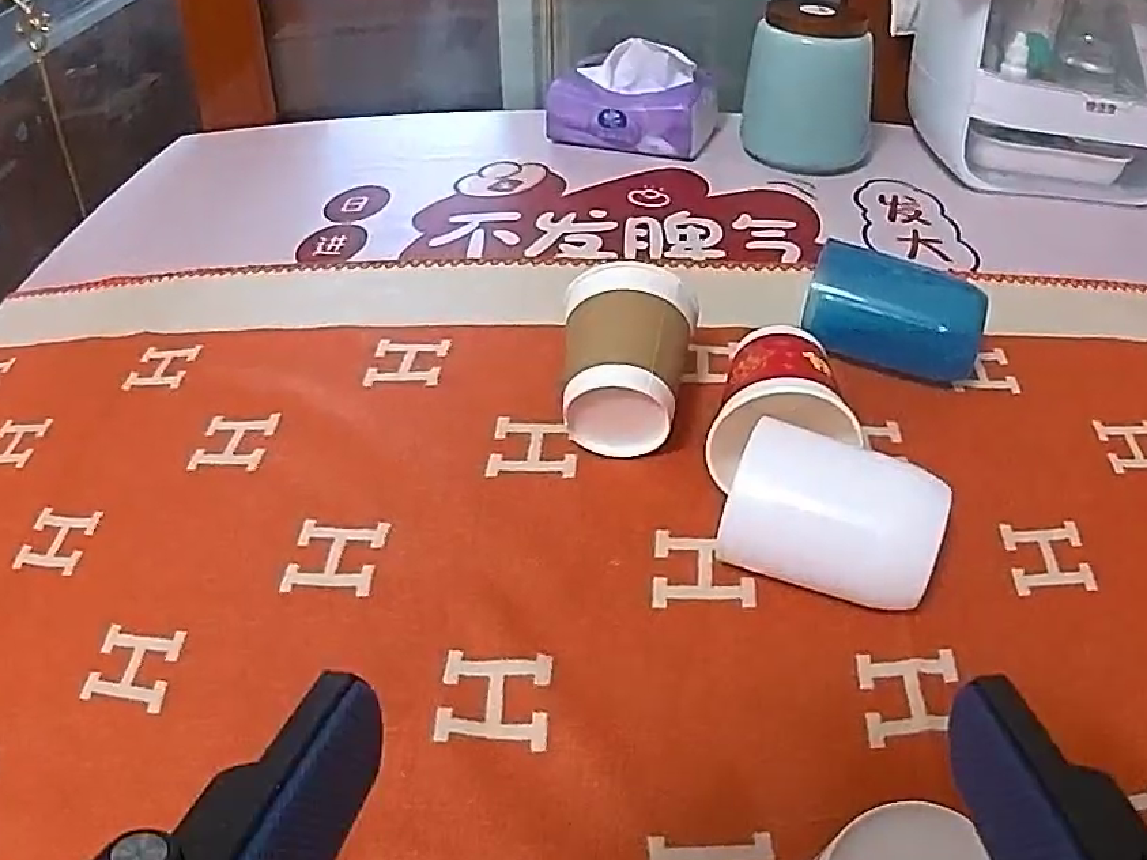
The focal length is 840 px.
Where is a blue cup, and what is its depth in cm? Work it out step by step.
Location: (893, 324)
Edge pixels: (878, 369), (913, 263)
Apparent span = sqrt((913 - 878)**2 + (369 - 263)**2) = 112 px
Actual span ~ 6.6 cm
Distance = focal length * actual span / apparent span = 840 * 6.6 / 112 = 49.5 cm
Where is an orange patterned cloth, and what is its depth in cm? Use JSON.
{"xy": [144, 543], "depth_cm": 37.0}
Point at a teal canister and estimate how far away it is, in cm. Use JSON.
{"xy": [807, 85], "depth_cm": 64.0}
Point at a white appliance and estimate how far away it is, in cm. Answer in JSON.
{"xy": [1064, 31], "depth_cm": 60.2}
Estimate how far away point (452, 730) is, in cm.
31.5
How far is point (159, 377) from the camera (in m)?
0.467
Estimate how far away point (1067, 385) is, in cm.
49.2
